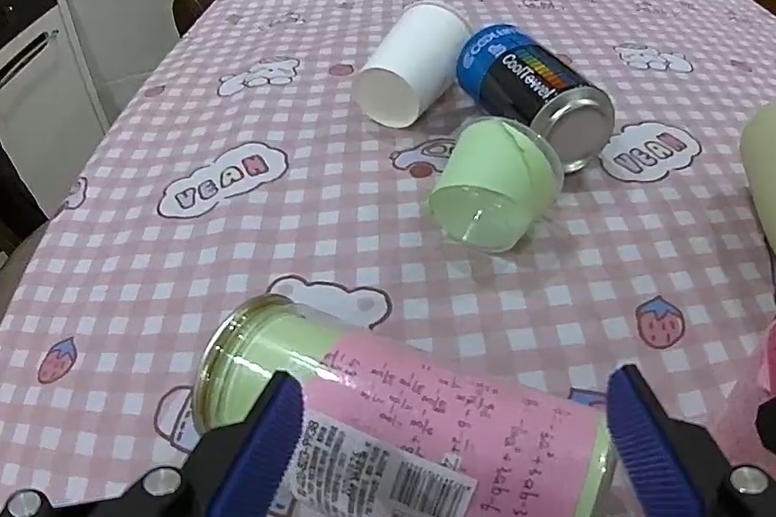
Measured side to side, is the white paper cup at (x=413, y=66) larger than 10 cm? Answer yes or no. No
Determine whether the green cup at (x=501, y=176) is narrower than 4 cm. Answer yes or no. No
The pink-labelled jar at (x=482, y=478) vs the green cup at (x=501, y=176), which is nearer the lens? The pink-labelled jar
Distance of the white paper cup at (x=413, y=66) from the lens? About 33.5 cm
